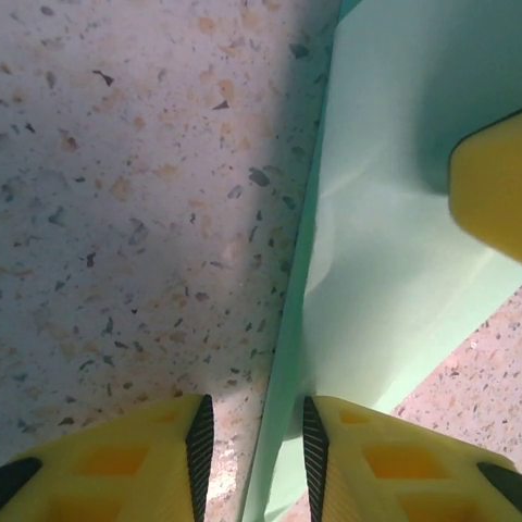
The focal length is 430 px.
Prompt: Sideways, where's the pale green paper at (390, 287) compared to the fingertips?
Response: Right by 1.4 in.

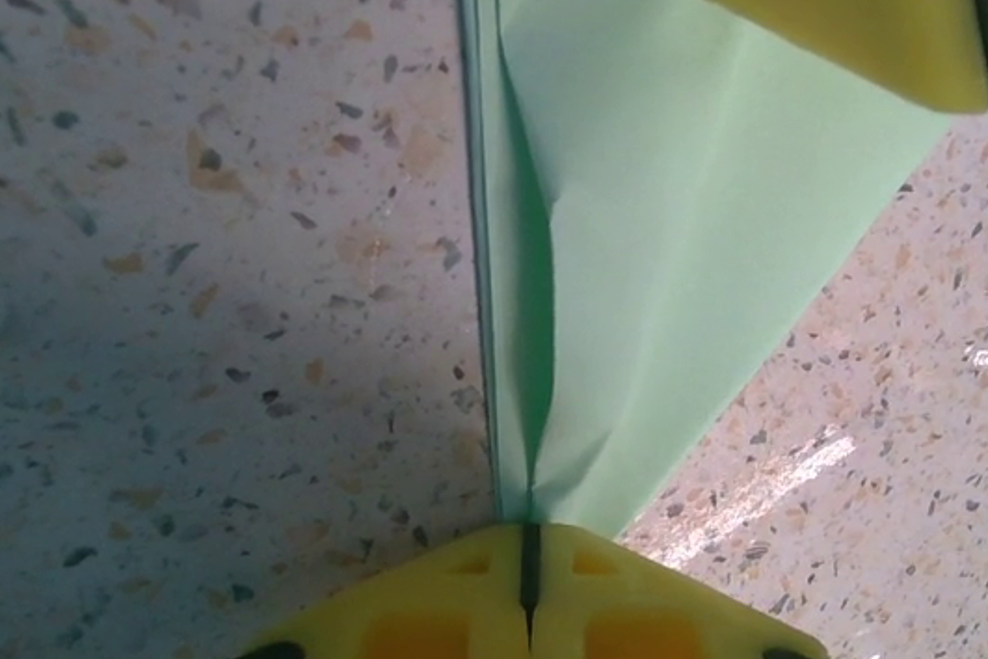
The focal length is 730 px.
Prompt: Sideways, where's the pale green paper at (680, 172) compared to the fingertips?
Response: Right by 0.7 in.

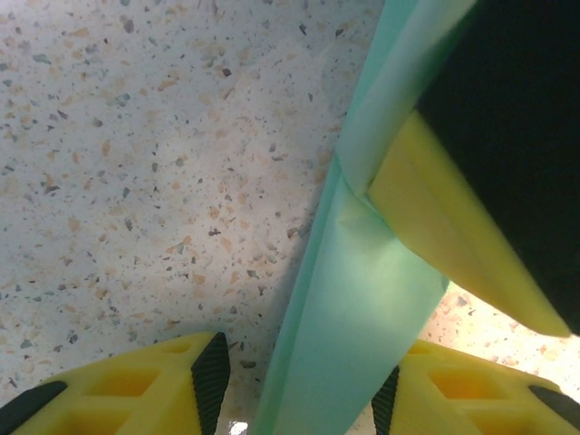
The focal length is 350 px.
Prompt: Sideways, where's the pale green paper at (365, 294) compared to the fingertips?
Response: Right by 0.7 in.

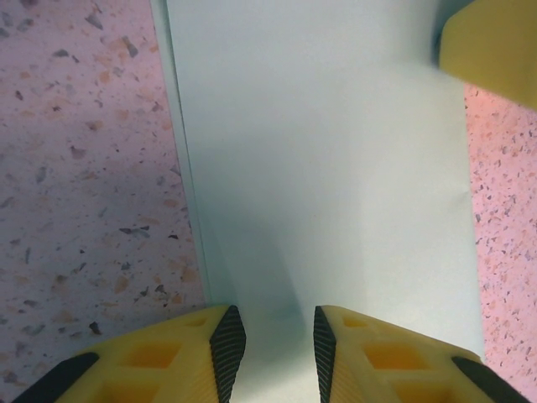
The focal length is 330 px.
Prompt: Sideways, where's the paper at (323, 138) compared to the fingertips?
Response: Right by 0.6 in.

